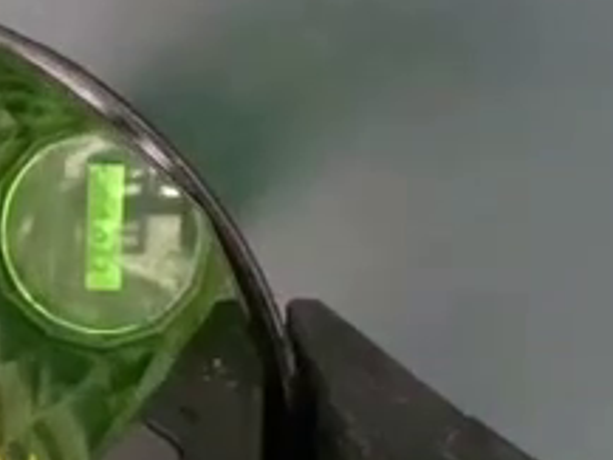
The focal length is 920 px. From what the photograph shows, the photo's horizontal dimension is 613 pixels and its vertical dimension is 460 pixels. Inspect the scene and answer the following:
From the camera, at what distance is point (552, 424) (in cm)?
28.8

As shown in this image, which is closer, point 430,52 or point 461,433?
point 461,433

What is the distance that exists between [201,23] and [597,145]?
11.5cm

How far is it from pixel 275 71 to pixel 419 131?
0.146ft

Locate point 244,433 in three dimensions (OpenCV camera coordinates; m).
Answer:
(-0.005, 0.016, 0.073)

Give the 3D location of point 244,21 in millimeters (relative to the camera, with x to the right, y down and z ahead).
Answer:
(-19, -60, 262)

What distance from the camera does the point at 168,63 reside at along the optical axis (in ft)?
0.88

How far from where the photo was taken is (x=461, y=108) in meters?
0.26

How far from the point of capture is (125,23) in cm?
26.6

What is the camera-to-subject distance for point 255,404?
78 mm

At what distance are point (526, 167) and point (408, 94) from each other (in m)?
0.04

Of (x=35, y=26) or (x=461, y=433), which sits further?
(x=35, y=26)

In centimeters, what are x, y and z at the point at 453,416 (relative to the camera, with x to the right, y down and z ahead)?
(1.2, 1.5, 7.8)

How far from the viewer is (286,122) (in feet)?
0.88

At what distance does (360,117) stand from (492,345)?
0.08 m

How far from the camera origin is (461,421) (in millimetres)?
77

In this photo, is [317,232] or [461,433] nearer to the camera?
[461,433]

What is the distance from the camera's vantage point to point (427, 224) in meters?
0.27

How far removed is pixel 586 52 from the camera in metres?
0.26

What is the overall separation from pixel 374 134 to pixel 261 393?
0.19 metres

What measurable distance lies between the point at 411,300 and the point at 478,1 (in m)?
0.09
